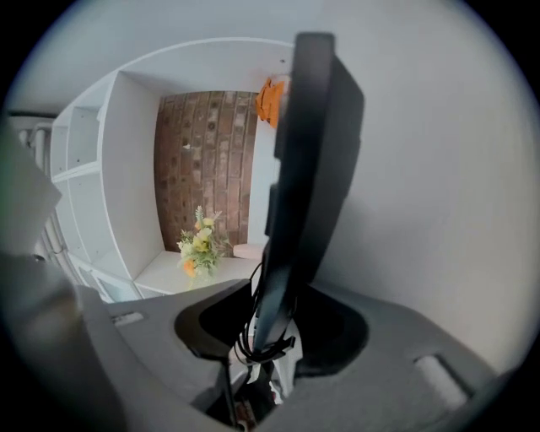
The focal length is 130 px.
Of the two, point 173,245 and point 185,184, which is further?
point 173,245

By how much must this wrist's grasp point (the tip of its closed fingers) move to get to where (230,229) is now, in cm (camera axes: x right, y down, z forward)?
(-19.7, 1.2, 52.4)

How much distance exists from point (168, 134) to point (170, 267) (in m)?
0.606

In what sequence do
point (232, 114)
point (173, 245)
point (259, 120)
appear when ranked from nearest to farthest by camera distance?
point (259, 120), point (232, 114), point (173, 245)

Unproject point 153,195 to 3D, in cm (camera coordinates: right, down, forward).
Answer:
(-51.6, -9.7, 44.4)

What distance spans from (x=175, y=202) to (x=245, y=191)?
359 millimetres

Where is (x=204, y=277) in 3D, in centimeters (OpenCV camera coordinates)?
(-21.3, 19.4, 36.3)

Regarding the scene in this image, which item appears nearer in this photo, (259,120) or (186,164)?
(259,120)

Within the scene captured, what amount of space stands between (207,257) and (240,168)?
1.299ft

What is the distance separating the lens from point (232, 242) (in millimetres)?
654

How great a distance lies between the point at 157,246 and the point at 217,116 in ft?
2.179

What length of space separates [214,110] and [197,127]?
4.25 inches

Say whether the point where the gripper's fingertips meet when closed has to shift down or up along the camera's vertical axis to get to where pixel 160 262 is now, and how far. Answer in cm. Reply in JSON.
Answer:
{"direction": "down", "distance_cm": 14.9}

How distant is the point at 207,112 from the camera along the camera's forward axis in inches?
17.57

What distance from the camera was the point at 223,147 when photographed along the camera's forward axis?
0.507 m

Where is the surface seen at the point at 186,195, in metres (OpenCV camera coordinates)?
(-0.410, -0.106, 0.548)

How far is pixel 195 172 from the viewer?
524 mm

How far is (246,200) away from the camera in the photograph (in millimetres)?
594

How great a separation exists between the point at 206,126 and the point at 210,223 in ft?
1.440

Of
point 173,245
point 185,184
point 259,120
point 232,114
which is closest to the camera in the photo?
point 259,120

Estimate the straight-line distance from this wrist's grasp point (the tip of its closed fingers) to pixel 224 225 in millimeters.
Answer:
561

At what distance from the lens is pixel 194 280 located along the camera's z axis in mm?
402

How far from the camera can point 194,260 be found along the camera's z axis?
33.3 cm

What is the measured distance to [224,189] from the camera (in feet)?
1.856

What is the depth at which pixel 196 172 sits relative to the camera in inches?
20.63
